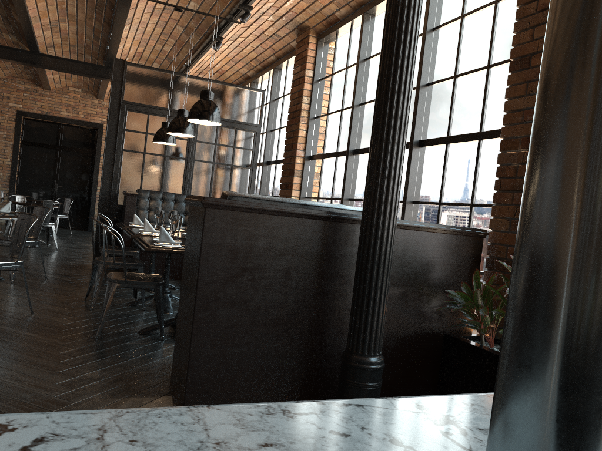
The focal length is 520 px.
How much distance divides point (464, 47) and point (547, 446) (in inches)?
179

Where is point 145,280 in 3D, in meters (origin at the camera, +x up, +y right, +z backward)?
(-0.44, -1.22, -4.09)

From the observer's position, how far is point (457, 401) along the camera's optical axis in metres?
0.70

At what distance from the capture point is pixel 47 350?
3536 mm

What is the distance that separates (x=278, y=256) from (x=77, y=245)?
831cm

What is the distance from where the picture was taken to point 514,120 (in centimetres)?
347

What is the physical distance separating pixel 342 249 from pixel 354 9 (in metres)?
3.96

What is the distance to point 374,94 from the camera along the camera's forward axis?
5.61 metres

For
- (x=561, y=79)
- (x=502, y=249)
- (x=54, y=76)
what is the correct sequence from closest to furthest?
(x=561, y=79), (x=502, y=249), (x=54, y=76)

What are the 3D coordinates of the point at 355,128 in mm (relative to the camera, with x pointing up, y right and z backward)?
(1088, 618, -5864)

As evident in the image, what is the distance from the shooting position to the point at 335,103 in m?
6.45

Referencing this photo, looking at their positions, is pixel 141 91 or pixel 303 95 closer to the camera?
pixel 303 95

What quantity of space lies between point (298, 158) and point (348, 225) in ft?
12.9

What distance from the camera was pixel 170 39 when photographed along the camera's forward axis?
8437 mm

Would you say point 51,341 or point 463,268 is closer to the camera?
point 463,268

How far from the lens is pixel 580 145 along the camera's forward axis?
254 millimetres

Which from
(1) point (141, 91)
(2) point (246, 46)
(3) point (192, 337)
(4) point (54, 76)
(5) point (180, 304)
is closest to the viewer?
(3) point (192, 337)

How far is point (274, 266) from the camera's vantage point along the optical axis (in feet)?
9.74

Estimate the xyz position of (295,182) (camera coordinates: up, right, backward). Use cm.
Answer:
(58, -7, -697)

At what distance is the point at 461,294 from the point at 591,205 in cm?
300

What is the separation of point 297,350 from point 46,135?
12747 millimetres

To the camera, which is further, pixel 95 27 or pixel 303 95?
pixel 95 27

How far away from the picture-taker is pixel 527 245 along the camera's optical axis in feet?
0.90
